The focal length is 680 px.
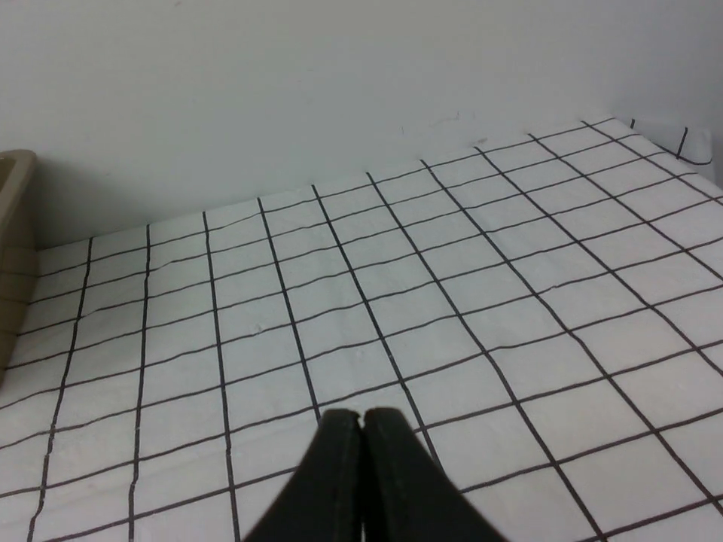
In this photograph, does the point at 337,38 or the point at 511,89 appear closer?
the point at 337,38

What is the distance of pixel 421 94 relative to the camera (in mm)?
575

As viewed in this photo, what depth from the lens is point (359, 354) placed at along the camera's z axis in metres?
0.391

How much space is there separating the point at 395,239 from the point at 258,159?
15.5cm

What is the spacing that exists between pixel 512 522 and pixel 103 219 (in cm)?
43.1

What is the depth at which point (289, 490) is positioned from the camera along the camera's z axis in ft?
0.285

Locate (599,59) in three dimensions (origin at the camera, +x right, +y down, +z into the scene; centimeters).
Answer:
(20.1, -17.9, 59.1)

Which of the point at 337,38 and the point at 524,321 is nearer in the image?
the point at 524,321

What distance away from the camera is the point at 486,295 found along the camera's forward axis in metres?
0.420

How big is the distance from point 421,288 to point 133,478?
20.4 cm

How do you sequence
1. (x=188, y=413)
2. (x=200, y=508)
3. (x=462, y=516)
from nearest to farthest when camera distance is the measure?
1. (x=462, y=516)
2. (x=200, y=508)
3. (x=188, y=413)

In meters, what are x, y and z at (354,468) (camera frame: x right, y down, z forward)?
(-0.001, 0.027, 0.093)

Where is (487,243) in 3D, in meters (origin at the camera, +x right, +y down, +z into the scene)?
(0.086, -0.019, 0.470)

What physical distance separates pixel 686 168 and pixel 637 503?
309mm

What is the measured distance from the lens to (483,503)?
0.294 m

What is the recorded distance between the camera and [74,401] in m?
0.399

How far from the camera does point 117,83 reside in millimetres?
521

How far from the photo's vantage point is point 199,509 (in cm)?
31.5

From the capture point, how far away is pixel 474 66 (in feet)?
1.877

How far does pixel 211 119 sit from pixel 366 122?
0.420 ft

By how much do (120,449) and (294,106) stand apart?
12.31 inches

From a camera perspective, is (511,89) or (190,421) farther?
(511,89)

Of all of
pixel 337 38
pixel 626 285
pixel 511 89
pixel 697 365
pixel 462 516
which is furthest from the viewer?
pixel 511 89
